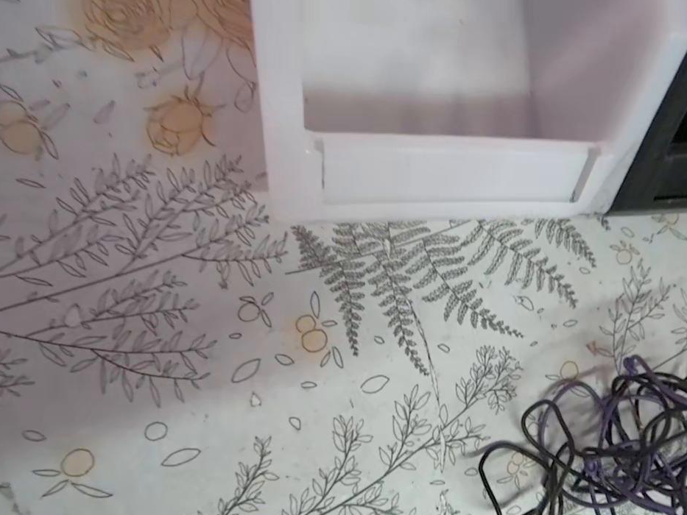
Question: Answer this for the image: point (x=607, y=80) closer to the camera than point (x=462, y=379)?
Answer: Yes

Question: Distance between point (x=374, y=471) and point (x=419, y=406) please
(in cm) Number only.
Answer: 2.7

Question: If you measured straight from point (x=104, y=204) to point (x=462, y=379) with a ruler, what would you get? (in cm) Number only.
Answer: 13.4

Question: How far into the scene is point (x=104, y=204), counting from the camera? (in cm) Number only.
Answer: 18.2

